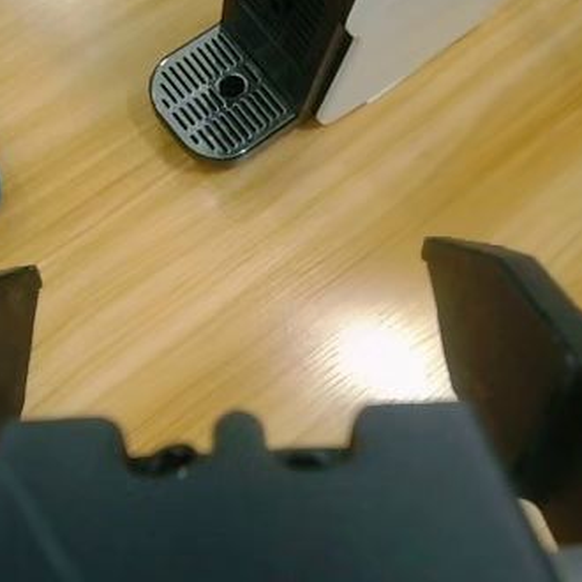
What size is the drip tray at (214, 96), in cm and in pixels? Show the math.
Real size ≈ 8.2 cm
Edge pixels: (177, 51), (253, 146)
Apparent size = √((253 − 177)² + (146 − 51)²) = 122 px
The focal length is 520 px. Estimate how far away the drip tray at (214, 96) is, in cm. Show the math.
Depth = focal length × real size ÷ apparent size = 520 × 8.2 ÷ 122 = 35.0 cm
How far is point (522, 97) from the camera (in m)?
0.399
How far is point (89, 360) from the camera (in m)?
0.326
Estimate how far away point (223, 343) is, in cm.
33.8
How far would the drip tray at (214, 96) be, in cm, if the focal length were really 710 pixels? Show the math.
Depth = focal length × real size ÷ apparent size = 710 × 8.2 ÷ 122 = 47.7 cm
